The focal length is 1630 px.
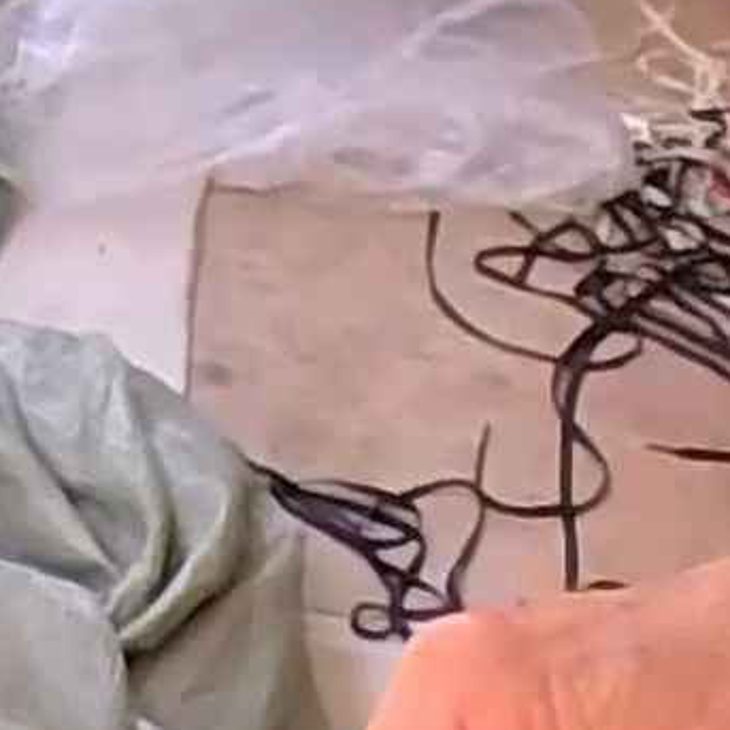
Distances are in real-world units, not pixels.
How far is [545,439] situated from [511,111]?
0.362m

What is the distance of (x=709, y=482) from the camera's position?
43.52 inches

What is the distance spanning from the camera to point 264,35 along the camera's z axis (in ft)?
4.518

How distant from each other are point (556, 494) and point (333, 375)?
0.207 meters

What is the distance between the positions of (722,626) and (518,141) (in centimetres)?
113.5

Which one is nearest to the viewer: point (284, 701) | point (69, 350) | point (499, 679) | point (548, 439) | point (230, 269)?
point (499, 679)

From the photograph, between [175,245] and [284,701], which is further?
[175,245]

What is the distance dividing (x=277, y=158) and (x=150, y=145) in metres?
0.108

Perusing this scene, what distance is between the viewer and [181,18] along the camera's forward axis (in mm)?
1313

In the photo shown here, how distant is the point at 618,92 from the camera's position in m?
1.524

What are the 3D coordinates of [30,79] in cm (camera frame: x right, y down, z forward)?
(-27.1, -23.1, 130.8)

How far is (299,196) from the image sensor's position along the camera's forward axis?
1.358 metres

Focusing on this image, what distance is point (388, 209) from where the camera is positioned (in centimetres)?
135.8

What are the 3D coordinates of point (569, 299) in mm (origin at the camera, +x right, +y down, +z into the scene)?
(159, -52, 1278)

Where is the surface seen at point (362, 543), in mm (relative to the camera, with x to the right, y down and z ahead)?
(-1, 112, 1037)

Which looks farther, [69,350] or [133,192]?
[133,192]

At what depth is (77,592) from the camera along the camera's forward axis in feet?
2.402

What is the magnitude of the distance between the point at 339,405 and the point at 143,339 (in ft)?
0.742

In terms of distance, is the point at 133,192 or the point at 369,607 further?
the point at 133,192

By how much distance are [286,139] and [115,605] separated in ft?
2.168

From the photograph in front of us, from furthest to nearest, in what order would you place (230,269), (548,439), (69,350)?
(230,269)
(548,439)
(69,350)

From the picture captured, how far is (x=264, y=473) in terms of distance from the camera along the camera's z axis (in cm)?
107.3

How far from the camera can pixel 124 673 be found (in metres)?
0.701
